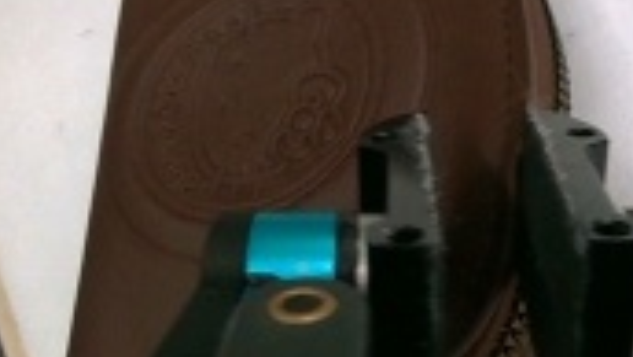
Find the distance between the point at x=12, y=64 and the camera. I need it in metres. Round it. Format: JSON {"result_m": 0.22}
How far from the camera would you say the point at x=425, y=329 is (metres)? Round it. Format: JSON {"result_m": 0.08}
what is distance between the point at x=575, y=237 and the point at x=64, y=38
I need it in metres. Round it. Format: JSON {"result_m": 0.17}
